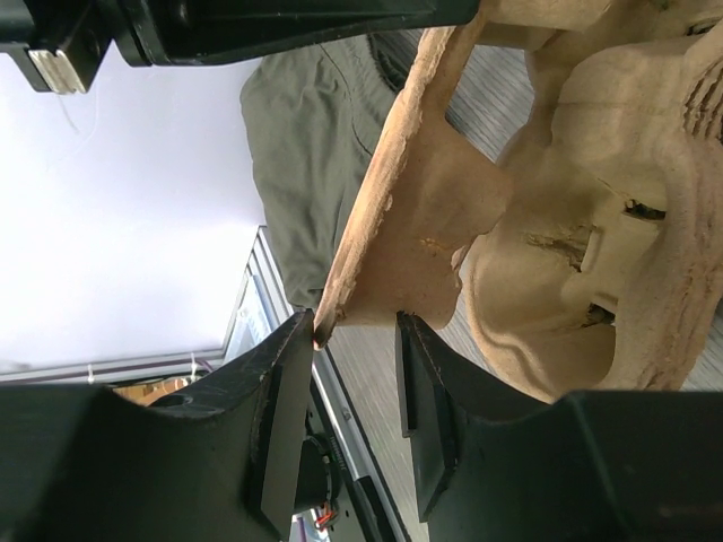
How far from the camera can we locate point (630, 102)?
14.0 centimetres

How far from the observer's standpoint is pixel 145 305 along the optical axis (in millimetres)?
617

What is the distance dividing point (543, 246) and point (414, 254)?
0.227 feet

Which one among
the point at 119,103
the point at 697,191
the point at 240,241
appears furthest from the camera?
the point at 240,241

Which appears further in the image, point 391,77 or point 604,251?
point 391,77

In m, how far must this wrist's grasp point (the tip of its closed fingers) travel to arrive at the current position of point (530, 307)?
0.081

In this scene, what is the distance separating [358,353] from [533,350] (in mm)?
240

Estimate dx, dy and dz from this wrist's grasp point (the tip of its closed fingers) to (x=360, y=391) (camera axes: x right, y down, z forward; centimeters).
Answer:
(0.1, 8.9, 24.4)

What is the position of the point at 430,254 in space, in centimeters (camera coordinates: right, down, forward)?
(2.3, -0.5, 14.9)

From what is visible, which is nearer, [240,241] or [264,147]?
[264,147]

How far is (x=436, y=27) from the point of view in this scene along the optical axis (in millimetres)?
115

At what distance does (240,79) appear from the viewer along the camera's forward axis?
0.436 meters

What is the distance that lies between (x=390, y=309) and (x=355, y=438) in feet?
0.981

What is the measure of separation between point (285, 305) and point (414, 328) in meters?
0.419

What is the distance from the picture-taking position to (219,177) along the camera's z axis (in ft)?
1.679

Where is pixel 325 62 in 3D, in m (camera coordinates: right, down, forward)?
(-0.030, -0.167, 0.353)

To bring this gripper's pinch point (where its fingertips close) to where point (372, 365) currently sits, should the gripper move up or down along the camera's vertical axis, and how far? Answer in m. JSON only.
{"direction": "down", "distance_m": 0.063}

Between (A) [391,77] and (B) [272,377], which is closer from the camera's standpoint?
(B) [272,377]

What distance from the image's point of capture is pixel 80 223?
48.5 centimetres

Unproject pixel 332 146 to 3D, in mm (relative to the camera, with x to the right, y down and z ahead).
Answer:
(-27, -109, 387)

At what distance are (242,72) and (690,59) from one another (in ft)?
1.296

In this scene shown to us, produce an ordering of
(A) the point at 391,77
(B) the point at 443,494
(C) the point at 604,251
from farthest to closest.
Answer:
(A) the point at 391,77, (C) the point at 604,251, (B) the point at 443,494

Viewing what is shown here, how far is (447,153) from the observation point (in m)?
0.135

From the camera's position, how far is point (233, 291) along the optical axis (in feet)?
2.203

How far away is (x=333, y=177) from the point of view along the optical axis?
386 millimetres

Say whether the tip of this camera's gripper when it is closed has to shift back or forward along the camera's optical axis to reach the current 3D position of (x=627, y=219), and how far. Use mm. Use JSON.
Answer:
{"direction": "forward", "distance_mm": 24}
